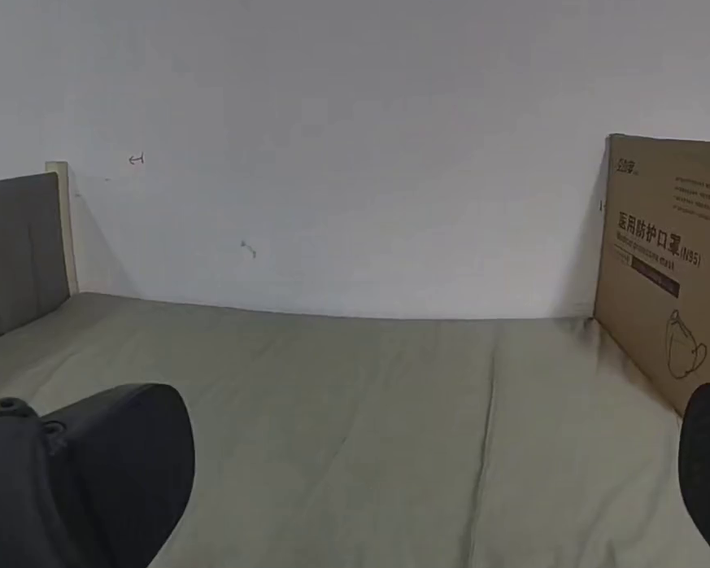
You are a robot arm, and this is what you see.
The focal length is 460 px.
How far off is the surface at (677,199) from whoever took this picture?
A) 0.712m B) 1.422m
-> A
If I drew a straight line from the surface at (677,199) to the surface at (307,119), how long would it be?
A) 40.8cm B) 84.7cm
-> B
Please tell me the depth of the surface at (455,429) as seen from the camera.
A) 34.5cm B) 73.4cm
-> B
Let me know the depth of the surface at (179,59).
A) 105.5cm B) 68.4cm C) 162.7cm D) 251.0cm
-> A
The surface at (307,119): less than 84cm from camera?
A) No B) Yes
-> A
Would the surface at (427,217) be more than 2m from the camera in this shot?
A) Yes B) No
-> B
